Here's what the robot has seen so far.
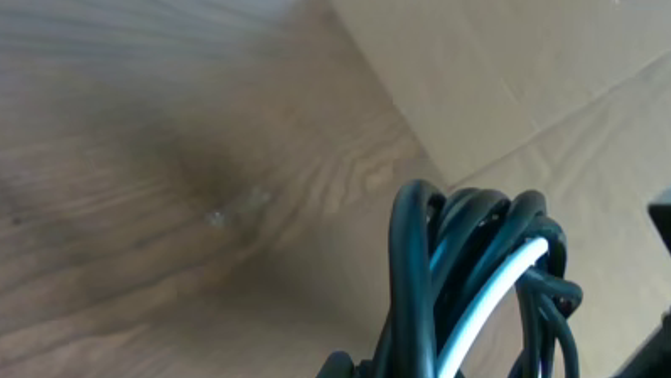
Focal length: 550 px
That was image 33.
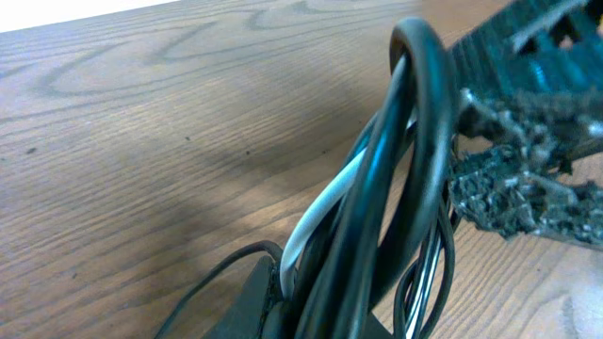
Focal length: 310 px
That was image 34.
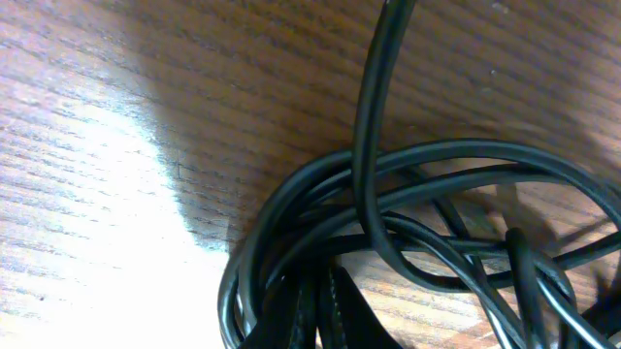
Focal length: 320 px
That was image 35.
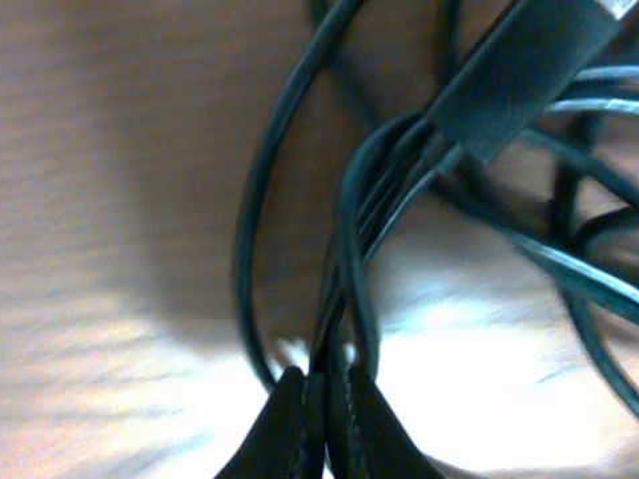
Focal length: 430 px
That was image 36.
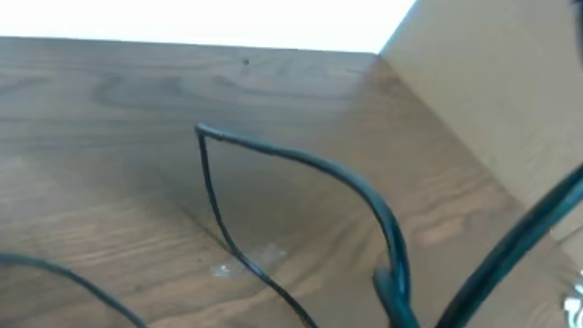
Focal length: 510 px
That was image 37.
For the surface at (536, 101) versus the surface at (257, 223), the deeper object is the surface at (536, 101).
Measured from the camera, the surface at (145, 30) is 59.1 cm away.
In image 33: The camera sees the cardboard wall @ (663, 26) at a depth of 72.3 cm.
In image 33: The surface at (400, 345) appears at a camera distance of 7.8 cm.
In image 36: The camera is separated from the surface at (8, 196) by 10.1 cm.
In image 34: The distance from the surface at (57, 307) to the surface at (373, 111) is 32.1 cm.
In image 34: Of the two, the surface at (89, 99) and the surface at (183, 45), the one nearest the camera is the surface at (89, 99).
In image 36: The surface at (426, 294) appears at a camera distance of 10.2 cm.
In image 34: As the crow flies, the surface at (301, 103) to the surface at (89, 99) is 20.7 cm.
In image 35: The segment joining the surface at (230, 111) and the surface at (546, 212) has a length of 9.6 cm.
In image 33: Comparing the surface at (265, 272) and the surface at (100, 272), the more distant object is the surface at (265, 272).
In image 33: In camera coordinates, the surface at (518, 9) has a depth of 80.1 cm.
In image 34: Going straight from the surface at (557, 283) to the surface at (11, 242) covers 42.3 cm.
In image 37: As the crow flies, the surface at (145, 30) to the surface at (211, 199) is 24.3 cm.
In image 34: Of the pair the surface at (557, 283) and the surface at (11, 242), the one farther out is the surface at (557, 283).
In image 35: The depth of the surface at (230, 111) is 7.1 cm.
